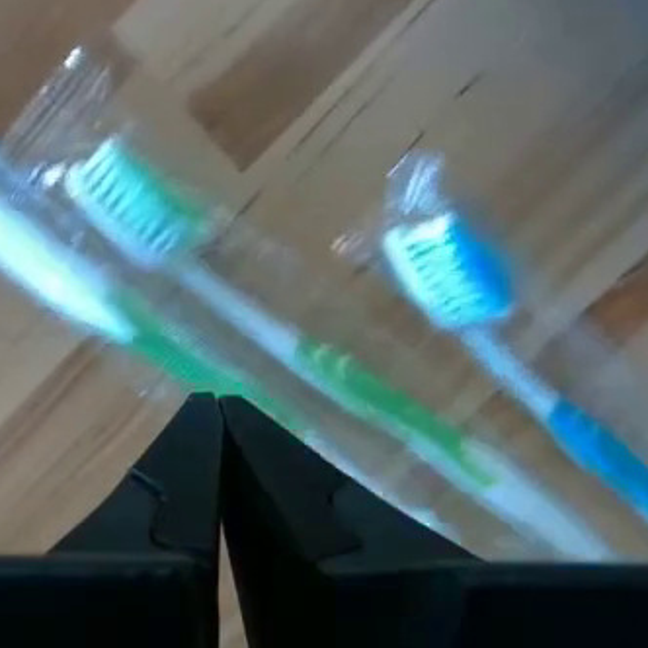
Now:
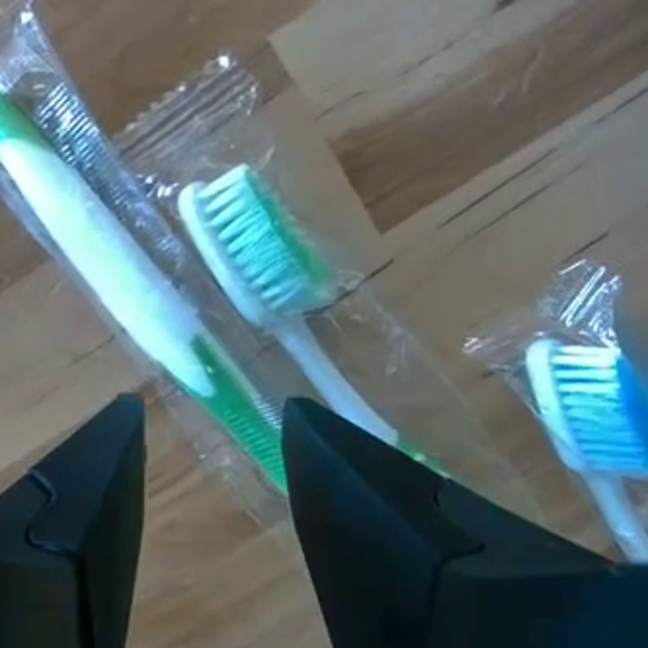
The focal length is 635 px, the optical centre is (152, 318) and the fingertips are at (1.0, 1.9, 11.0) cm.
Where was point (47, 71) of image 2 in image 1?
out of view
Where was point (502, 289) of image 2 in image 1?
[352, 194]
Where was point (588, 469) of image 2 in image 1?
[458, 326]
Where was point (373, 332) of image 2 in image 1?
[260, 255]
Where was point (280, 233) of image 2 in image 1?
[153, 188]
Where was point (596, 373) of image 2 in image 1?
[438, 242]
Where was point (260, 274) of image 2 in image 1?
[146, 227]
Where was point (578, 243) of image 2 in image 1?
[403, 141]
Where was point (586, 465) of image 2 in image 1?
[456, 323]
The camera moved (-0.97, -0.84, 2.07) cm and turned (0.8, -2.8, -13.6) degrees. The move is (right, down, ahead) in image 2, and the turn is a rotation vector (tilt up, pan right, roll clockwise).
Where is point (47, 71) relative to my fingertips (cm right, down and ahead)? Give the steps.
In image 1: out of view, so can't triangulate
Depth: about 11.8 cm
Right of the camera = (x - centre x) * depth / focal length = (47 - 152) * 11.8 / 635 = -2.0 cm
Down from the camera = (y - centre y) * depth / focal length = (71 - 318) * 11.8 / 635 = -4.6 cm
Offset = (right, down, depth) - fingertips = (-2.0, -4.6, 11.8) - (1.0, 1.9, 11.0) = (-3.0, -6.5, 0.8) cm
Would closing now pinch that exact spot? no
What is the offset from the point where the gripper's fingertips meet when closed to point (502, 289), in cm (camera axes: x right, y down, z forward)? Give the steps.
In image 1: (352, 194)
Lens distortion: small
Without the rotation = (352, 194) rotated by (-0.8, 2.8, 13.6) degrees = (409, 256)
Parallax in x = 409 - 502 = -93 px
Pixels from centre = 409 - 152 = 257 px
Depth = (focal length * move right - pixels from centre * move ahead) / parallax = (635 * (-0.97) - 257 * 2.07) / (-93) = (-615.95 - 531.99) / (-93) = -1147.94 / (-93) = 12.3 cm
Right of the camera = (x - centre x) * depth / focal length = (502 - 152) * 12.3 / 635 = 6.8 cm
Down from the camera = (y - centre y) * depth / focal length = (289 - 318) * 12.3 / 635 = -0.6 cm
Offset = (right, down, depth) - fingertips = (6.8, -0.6, 12.3) - (1.0, 1.9, 11.0) = (5.8, -2.5, 1.3) cm
Would closing now pinch that exact spot? no
